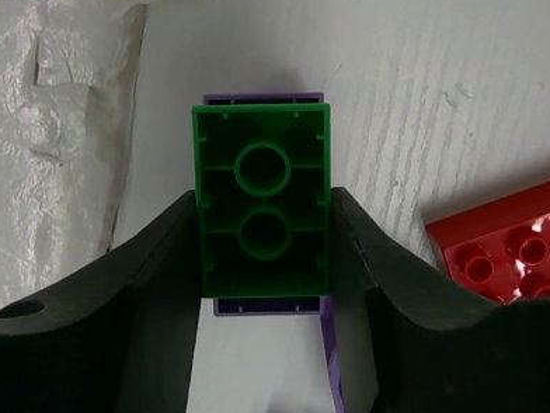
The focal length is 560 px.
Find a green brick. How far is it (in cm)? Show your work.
Pixel: (261, 155)
Edges: (260, 104), (264, 295)
Apparent size = sqrt((264 - 260)**2 + (295 - 104)**2) = 191 px
True size ~ 4.7 cm
Distance from the camera = focal length * true size / apparent size = 560 * 4.7 / 191 = 13.8 cm
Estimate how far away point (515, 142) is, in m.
0.174
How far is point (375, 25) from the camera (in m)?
0.166
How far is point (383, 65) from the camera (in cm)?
16.8
